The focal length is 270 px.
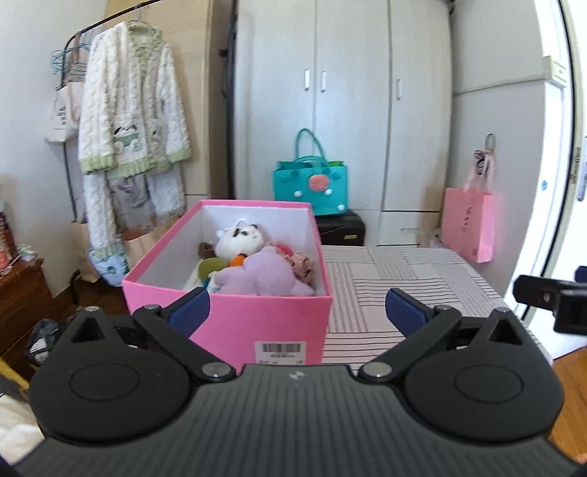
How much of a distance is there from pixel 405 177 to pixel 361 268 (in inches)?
36.46

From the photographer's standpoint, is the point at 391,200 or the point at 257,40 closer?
the point at 257,40

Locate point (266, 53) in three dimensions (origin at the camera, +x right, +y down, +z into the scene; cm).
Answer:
(-12.8, -76.8, 104.3)

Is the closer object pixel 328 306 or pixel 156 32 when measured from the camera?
pixel 328 306

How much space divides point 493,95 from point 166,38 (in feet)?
5.17

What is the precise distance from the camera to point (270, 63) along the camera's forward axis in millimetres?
1062

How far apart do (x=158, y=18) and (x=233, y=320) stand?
159.6cm

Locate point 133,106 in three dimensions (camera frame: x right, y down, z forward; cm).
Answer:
(-62.5, -46.4, 85.1)

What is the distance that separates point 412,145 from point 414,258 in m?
0.86

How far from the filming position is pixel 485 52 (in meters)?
0.79

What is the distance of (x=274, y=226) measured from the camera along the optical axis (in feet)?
1.67

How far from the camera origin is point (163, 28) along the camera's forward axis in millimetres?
1043

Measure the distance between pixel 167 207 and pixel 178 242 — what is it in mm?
1023

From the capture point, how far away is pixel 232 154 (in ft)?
3.99

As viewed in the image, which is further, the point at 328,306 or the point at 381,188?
the point at 381,188

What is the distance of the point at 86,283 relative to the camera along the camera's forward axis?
4.319 ft

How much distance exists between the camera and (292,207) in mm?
497

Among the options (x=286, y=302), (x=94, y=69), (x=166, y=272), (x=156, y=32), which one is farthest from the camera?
(x=156, y=32)

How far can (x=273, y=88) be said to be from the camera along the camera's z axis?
1.10 m

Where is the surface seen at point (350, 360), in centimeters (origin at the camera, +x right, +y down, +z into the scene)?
(6.6, 15.9, 29.3)

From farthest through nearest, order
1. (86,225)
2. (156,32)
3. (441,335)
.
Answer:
(86,225)
(156,32)
(441,335)

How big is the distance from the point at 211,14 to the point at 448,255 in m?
1.48

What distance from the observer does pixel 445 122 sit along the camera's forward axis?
1165 millimetres
